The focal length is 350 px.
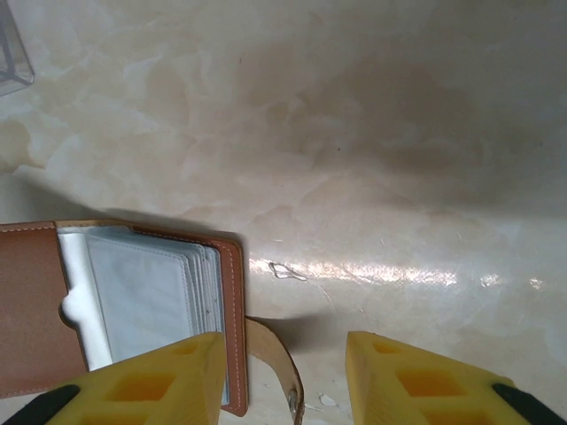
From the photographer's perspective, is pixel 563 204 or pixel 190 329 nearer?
pixel 563 204

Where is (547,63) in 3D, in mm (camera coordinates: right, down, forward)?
(77, -45, 100)

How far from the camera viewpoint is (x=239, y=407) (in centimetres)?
18.7

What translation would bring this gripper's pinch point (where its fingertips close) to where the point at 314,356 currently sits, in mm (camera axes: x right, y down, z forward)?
(14, 31, 71)

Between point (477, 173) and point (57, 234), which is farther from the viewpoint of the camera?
point (57, 234)

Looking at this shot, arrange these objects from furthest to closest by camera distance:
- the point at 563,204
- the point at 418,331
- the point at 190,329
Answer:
the point at 190,329 > the point at 418,331 > the point at 563,204

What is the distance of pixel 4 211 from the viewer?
20.3cm

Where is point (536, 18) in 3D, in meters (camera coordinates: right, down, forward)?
(0.072, -0.056, 0.098)

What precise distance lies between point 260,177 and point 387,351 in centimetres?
8.6

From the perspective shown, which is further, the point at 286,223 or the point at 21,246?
the point at 21,246

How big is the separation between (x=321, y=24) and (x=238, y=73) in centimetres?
3.5

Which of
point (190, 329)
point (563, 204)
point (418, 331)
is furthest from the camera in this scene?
point (190, 329)

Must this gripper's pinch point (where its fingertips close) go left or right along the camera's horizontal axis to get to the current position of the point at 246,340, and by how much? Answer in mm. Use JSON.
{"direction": "left", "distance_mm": 19}

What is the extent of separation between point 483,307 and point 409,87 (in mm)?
86

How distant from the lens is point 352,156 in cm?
12.8

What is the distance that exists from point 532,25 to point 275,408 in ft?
0.640

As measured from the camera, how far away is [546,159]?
0.108 metres

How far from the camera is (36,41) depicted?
15.5 cm

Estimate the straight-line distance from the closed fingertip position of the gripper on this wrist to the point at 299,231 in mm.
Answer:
60

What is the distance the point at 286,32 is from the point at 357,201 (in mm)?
65

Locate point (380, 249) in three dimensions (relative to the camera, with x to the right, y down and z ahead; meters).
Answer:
(0.038, 0.013, 0.136)

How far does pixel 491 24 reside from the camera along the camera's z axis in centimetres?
10.2

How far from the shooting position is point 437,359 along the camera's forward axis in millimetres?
72

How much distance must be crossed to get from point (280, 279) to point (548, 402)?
0.380ft

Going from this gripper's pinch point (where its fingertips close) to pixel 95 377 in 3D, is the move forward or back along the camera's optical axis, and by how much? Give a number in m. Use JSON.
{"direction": "back", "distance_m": 0.027}

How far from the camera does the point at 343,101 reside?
0.401 feet

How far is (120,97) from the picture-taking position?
0.151m
